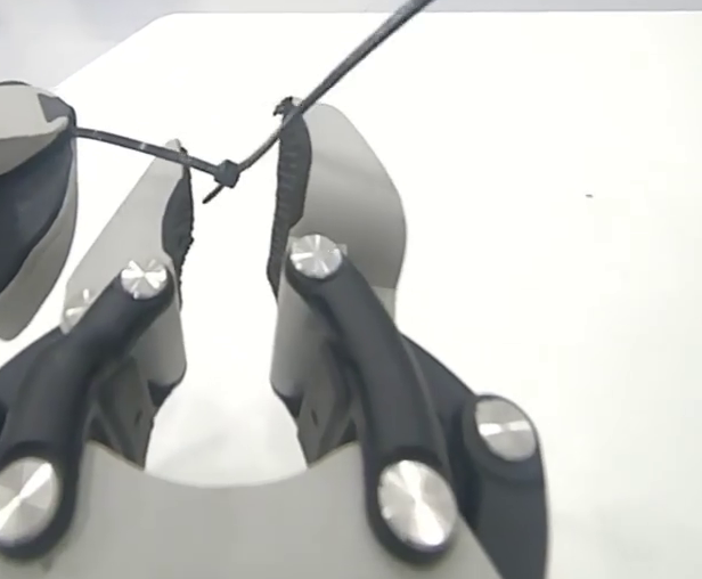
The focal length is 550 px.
[INFO] the table located at 637,283 / the spot at pixel 164,451 distance: 0.231 metres.
[INFO] foreground pick, the table located at 637,283 vs the spot at pixel 636,95: The table located at 637,283.
[INFO] larger camera distance the spot at pixel 261,479 or the spot at pixel 619,102: The spot at pixel 619,102.
